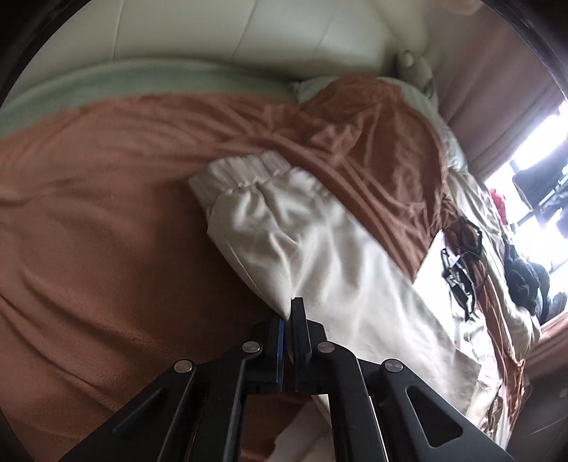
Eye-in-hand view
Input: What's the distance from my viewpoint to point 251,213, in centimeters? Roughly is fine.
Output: approx. 14 centimeters
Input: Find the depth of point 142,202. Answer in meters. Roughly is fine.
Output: approx. 0.13 meters
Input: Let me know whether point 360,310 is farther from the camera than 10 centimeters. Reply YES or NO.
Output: YES
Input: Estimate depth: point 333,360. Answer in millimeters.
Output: approx. 65 millimeters
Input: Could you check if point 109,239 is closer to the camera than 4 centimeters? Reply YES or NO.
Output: NO
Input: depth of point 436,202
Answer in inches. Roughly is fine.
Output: approx. 16 inches
